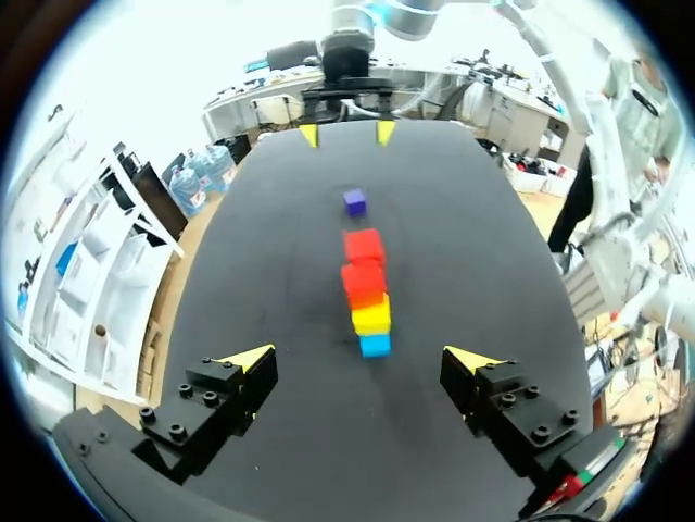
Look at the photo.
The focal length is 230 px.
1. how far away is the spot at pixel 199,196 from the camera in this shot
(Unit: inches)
64.3 in.
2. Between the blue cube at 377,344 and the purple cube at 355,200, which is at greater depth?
The purple cube.
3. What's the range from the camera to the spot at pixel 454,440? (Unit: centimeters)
18.9 cm.
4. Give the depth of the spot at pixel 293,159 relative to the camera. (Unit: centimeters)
52.4 cm.
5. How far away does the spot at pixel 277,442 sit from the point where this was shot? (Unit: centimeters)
20.1 cm.
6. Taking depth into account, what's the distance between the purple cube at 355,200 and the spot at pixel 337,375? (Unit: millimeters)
265 mm.
